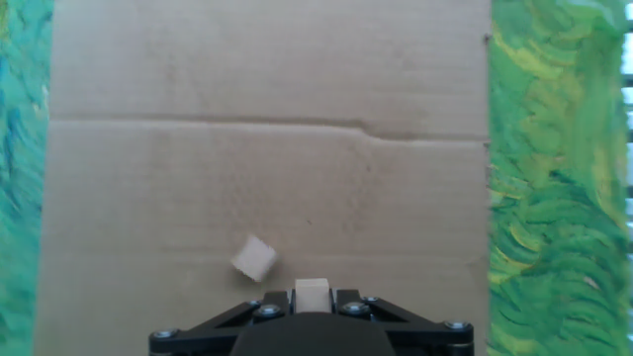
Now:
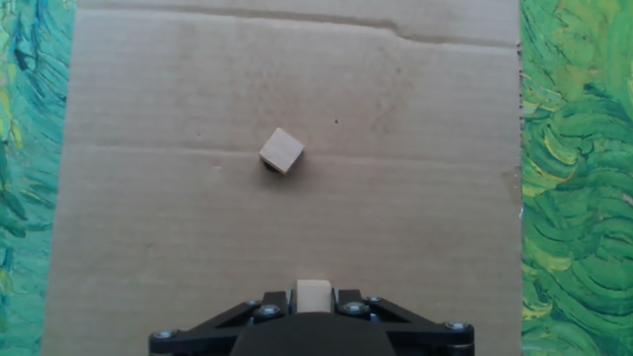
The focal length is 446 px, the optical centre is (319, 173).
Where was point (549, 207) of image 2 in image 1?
[514, 292]
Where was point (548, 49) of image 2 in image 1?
[515, 139]
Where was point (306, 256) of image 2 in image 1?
hidden
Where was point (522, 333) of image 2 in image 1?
out of view
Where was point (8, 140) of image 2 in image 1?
out of view
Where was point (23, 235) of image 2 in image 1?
out of view
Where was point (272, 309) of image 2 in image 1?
on the gripper
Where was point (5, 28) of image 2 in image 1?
out of view
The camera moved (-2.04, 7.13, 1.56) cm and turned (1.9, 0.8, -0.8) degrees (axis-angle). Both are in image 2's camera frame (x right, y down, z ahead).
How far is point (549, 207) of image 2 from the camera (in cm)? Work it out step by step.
In image 1: (514, 292)
Lens distortion: small
Without the rotation = (514, 292) rotated by (-1.9, -0.8, 0.8) degrees = (507, 310)
Disparity in y = 310 - 207 = 103 px
Pixels from centre = 310 - 173 = 137 px
Depth = (focal length * move down - pixels from centre * move ahead) / disparity = (446 * 7.13 - 137 * 1.56) / 103 = (3179.98 - 213.72) / 103 = 2966.26 / 103 = 28.8 cm
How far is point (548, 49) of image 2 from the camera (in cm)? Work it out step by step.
In image 1: (515, 139)
Lens distortion: small
Without the rotation = (515, 139) rotated by (-1.9, -0.8, 0.8) degrees = (508, 157)
Disparity in y = 157 - 49 = 108 px
Pixels from centre = 157 - 173 = -16 px
Depth = (focal length * move down - pixels from centre * move ahead) / disparity = (446 * 7.13 - (-16) * 1.56) / 108 = (3179.98 - (-24.96)) / 108 = 3204.94 / 108 = 29.7 cm
